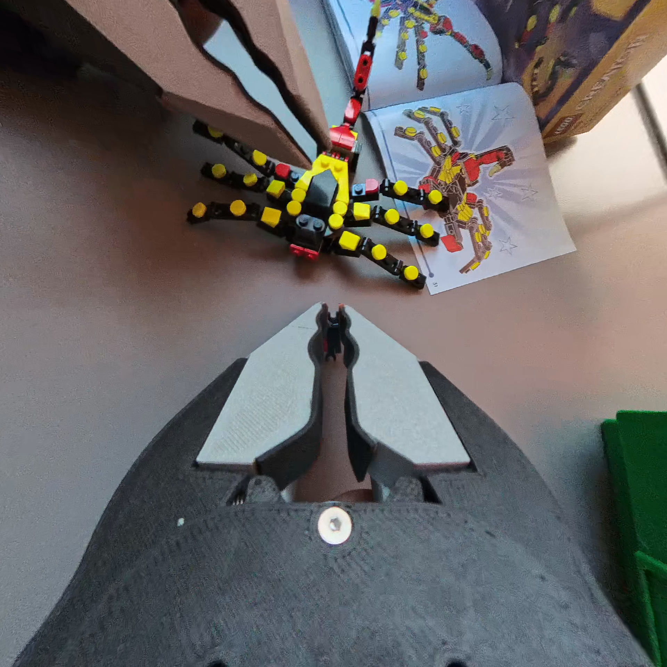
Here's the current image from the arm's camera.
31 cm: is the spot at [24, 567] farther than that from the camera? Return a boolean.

False

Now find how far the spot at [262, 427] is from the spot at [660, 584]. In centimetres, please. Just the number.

18.1

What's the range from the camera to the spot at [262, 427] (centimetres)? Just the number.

7.2

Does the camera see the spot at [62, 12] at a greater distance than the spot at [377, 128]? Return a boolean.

False

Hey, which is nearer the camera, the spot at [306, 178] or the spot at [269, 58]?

spot at [269, 58]

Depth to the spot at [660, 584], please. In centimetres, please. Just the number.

11.7

